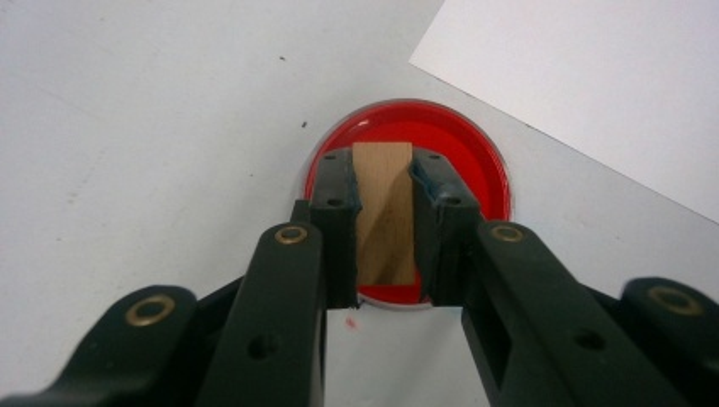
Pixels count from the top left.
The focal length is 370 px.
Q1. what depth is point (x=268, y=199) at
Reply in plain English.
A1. 6.0 in or so.

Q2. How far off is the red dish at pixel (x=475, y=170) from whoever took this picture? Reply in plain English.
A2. I'd say 5.4 in.

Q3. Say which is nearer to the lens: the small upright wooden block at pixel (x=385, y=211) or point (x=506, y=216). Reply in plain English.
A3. The small upright wooden block at pixel (x=385, y=211), by the look of it.

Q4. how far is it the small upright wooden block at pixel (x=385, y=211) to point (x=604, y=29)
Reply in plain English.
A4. About 5.3 in.

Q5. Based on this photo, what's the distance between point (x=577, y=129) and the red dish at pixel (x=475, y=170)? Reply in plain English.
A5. About 2.0 in apart.

